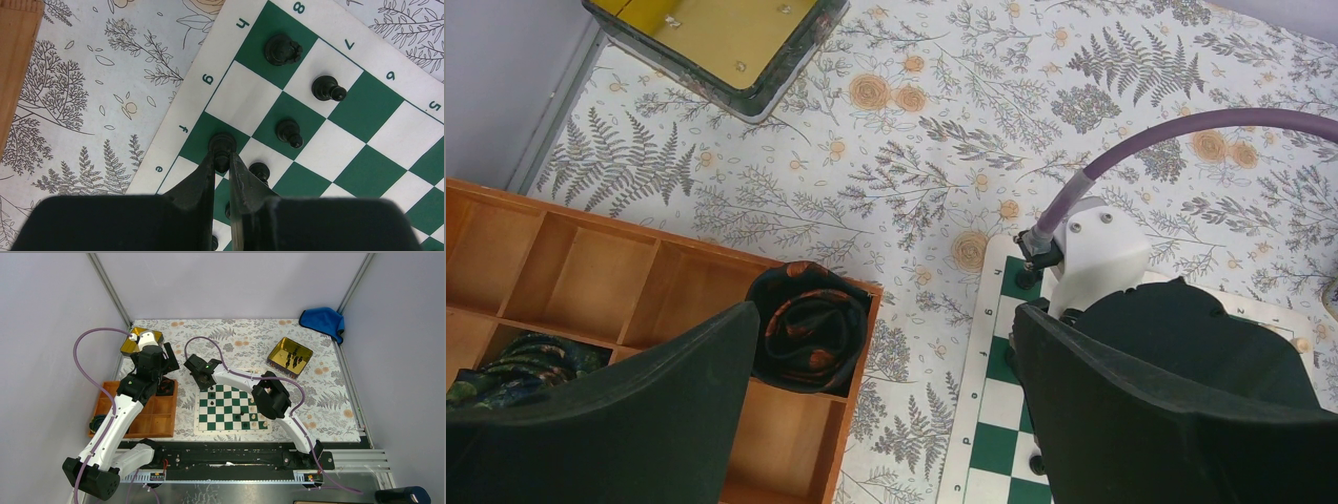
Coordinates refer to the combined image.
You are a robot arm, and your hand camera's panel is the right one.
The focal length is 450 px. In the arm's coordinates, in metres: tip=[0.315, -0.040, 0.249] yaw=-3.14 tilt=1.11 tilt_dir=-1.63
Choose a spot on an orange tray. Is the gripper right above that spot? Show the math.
Orange tray: at (573, 273)
Going straight down, the gripper lands at: (859, 341)
Error right in the image ≈ -0.232 m
Error up in the image ≈ 0.054 m
Image right, in the arm's axes = (cos(yaw), sin(yaw)) = (cos(-3.14), sin(-3.14)) = (-1.000, -0.002)
Image up, in the arm's axes = (-sin(yaw), cos(yaw)) = (0.002, -1.000)
Move = error right × image right + error up × image up = -0.232 × (-1.000, -0.002) + 0.054 × (0.002, -1.000) = (0.232, -0.054) m
Goal = tip + move = (0.315, -0.040) + (0.232, -0.054) = (0.547, -0.094) m
Distance to move = √(0.232² + (-0.054)²) = 0.238 m
Lined up (within 0.02 m)? 0.238 ≥ 0.02, so no
